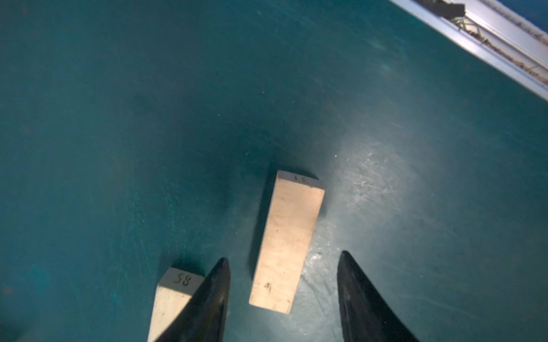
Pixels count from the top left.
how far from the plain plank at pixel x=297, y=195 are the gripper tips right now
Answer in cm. 3.5
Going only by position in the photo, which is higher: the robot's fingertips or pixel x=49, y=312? the robot's fingertips
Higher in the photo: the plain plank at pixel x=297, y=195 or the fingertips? the plain plank at pixel x=297, y=195
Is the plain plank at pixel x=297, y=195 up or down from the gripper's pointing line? up
